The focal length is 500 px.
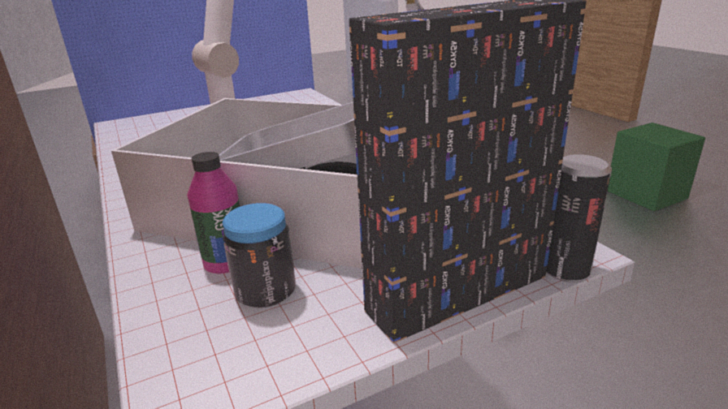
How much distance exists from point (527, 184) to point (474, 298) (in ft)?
0.42

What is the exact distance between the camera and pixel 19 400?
608 mm

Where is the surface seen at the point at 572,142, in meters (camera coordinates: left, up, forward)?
(-1.097, 0.327, 2.628)

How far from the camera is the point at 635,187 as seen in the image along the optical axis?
1.97 meters

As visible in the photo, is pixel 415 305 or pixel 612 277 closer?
pixel 415 305

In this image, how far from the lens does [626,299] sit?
1470 millimetres

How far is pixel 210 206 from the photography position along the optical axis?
1.829ft

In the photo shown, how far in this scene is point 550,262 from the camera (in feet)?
1.82

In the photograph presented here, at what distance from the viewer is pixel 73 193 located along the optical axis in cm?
231.4

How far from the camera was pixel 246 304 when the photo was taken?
532 mm

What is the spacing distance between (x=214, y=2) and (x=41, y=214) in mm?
570

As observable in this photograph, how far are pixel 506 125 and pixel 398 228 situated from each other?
133 mm

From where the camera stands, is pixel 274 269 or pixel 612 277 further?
pixel 612 277

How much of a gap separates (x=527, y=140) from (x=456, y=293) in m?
0.16

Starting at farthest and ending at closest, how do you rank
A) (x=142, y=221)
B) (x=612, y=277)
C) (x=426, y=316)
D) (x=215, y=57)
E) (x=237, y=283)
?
(x=215, y=57) > (x=142, y=221) > (x=612, y=277) > (x=237, y=283) > (x=426, y=316)

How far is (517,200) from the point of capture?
48.8 cm

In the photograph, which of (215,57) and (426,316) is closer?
(426,316)

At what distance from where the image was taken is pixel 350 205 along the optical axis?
0.56m

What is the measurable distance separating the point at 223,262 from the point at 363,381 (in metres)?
0.24

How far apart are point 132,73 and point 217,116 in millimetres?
478

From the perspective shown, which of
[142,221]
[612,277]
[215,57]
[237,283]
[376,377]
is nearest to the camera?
[376,377]

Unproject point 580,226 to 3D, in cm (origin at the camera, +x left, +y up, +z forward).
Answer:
(-22.5, -2.2, 51.8)

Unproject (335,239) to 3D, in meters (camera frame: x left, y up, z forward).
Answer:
(0.033, -0.042, 0.589)
